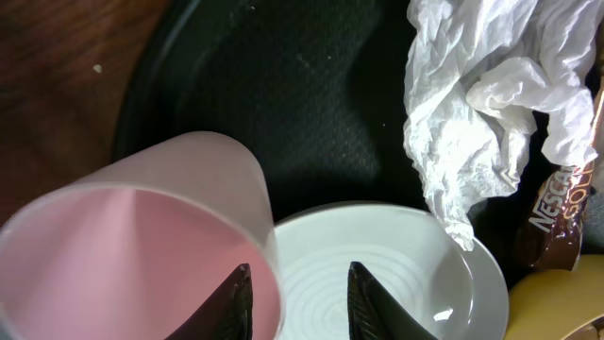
> The yellow bowl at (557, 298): left or right of the hand?
right
> how much the gripper must go left-right, up-down and front-back for touching the plate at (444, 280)?
right 89 mm, down 73 mm and forward 71 mm
> How much farther forward along the gripper's pointing direction is the yellow bowl than the fingertips?
approximately 48 mm
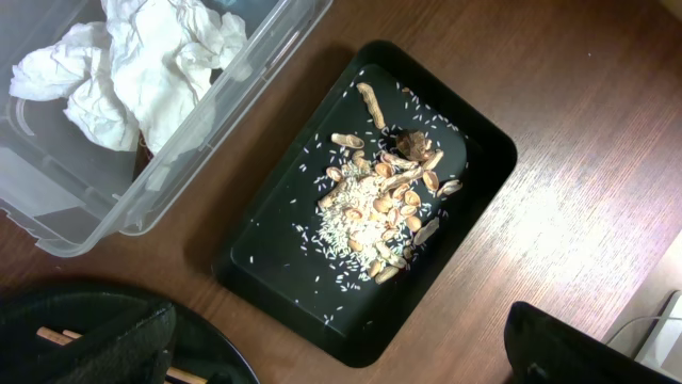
> The black tray at (271, 281): left or right of the hand?
left
> how much the gripper must go left-right, up-down and front-back for touching the chopstick at (50, 334)?
left 282 mm, down 195 mm and forward 173 mm
> How much farther forward along the gripper's pointing direction is the black tray at (271, 281) than the fingertips?
approximately 215 mm
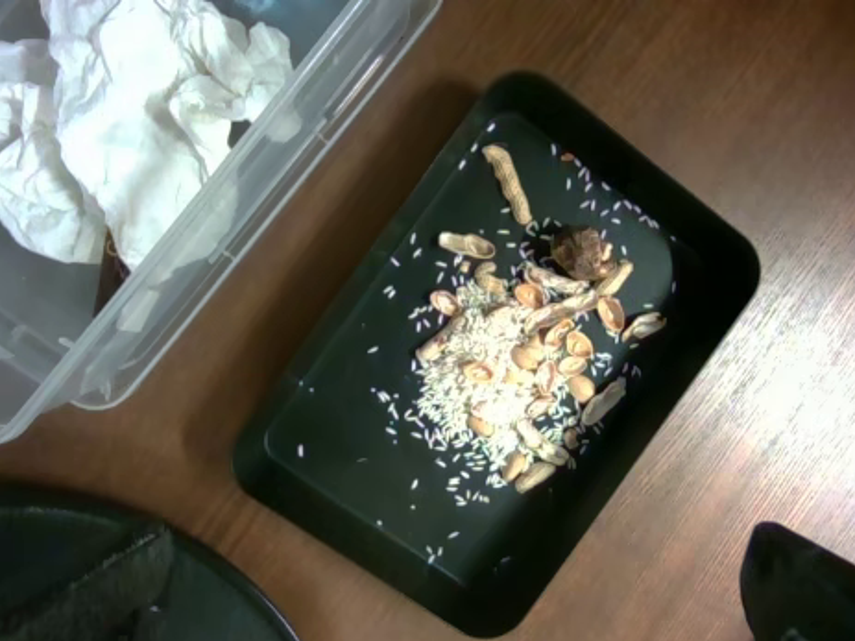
> The black tray at (329, 470): left or right of the hand?
left
> How much farther forward along the gripper's pointing direction is the black tray at (329, 470) than the fingertips?
approximately 218 mm
